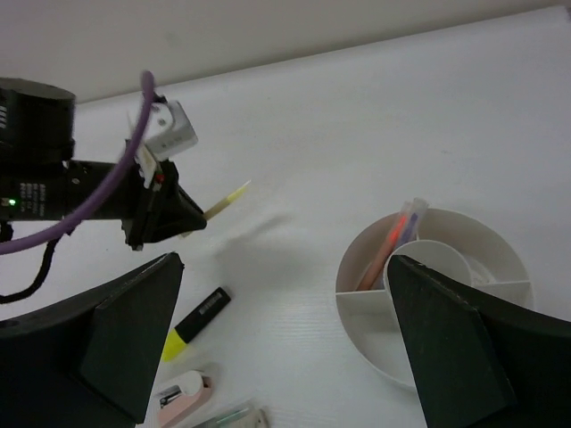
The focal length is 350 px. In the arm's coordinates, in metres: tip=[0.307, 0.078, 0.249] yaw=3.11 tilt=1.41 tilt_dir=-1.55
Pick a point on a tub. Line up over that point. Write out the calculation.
Tub: pixel (368, 342)
Where the gripper would land: (349, 339)
Offset right in the picture ≈ 0.007 m
Offset up in the picture ≈ 0.010 m
Picture right, in the arm's axes = (cos(yaw), sin(yaw)) = (cos(3.11), sin(3.11)) = (-1.000, 0.032)
Picture up, in the arm's axes = (-sin(yaw), cos(yaw)) = (-0.032, -1.000)
Move = offset right × picture right + offset up × picture up = 0.007 × (-1.000, 0.032) + 0.010 × (-0.032, -1.000) = (-0.007, -0.010) m
Goal = tip + move = (0.307, 0.078) + (-0.007, -0.010) = (0.300, 0.068) m
Distance to move = √((-0.007)² + (-0.010)²) = 0.012 m
Already lined up (within 0.02 m)? 0.012 < 0.02, so yes
